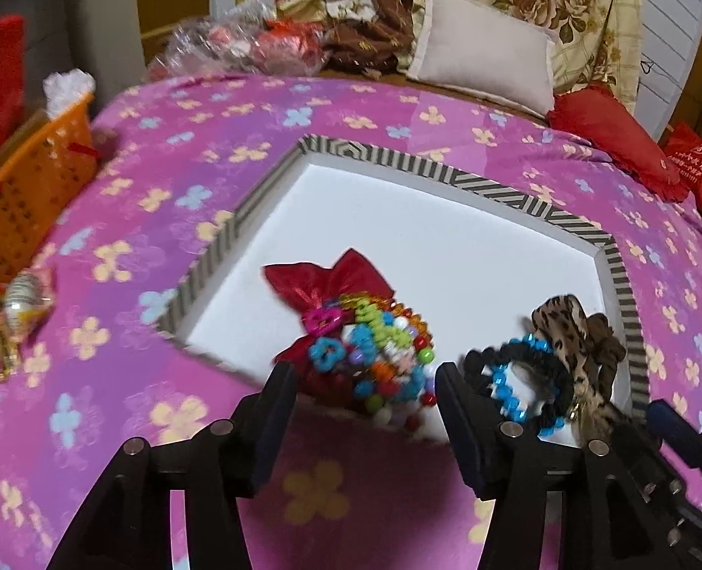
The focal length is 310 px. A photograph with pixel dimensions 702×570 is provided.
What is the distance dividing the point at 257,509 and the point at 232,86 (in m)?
0.648

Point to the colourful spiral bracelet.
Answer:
(374, 318)

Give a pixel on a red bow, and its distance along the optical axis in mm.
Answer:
[328, 278], 196 mm

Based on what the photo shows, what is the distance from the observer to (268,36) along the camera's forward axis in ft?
1.859

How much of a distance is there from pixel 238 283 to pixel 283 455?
0.400 feet

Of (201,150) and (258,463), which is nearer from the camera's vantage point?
(258,463)

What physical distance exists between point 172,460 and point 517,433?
0.095m

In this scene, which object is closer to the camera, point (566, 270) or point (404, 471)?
point (404, 471)

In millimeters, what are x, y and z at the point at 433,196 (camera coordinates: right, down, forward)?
(78, -85, 283)

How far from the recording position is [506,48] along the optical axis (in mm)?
573

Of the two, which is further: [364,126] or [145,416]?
[364,126]

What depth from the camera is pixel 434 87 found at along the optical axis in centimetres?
63.5

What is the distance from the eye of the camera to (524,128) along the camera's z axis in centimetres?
43.5

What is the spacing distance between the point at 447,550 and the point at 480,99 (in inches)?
33.04

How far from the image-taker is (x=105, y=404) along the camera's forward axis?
0.154 metres

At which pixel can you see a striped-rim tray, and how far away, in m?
(470,177), 0.258 m

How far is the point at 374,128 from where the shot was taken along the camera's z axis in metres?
0.379

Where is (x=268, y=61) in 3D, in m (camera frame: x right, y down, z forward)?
(-0.193, -0.509, 0.561)

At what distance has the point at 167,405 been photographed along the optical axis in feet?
0.532

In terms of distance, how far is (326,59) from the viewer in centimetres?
62.5
